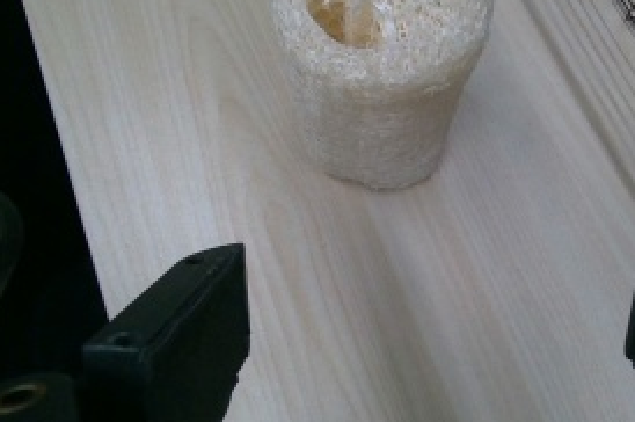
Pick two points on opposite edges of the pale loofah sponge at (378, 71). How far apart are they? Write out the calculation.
Actual size: about 5.0 cm
Endpoints: (290, 71), (469, 71)
Size in pixels = 469 - 290 = 179 px
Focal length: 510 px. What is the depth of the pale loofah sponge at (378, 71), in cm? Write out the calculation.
Distance from the camera = focal length * actual size / size in pixels = 510 * 5.0 / 179 = 14.2 cm
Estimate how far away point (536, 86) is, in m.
0.214
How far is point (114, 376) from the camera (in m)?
0.063
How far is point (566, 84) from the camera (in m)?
0.214
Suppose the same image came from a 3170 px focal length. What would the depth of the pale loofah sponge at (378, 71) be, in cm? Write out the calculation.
Distance from the camera = focal length * actual size / size in pixels = 3170 * 5.0 / 179 = 88.5 cm
